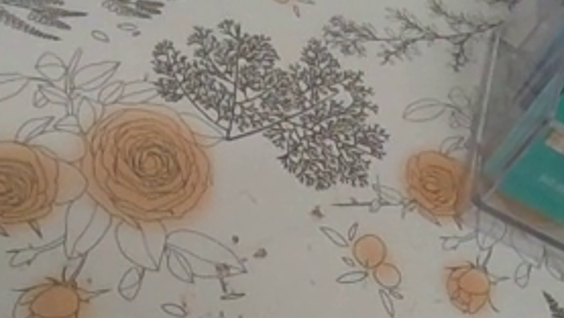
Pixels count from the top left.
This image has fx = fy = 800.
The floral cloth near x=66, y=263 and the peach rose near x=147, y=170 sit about 4 cm from each other.
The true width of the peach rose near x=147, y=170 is 4 cm.
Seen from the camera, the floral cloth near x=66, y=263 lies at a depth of 23 cm.
